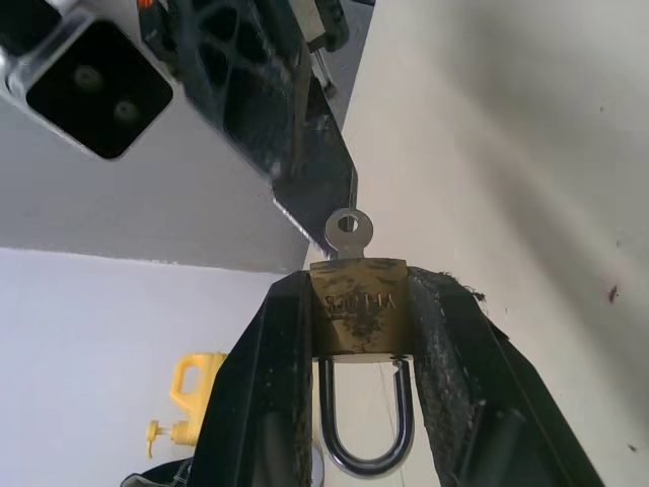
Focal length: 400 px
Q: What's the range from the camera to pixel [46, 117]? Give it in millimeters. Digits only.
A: 131
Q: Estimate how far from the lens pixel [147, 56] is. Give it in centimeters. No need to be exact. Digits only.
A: 14
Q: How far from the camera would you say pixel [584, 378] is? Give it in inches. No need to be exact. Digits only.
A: 6
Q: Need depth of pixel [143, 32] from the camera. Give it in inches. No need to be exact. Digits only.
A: 5
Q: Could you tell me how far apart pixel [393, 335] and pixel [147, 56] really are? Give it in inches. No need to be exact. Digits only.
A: 5
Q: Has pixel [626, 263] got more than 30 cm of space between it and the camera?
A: No
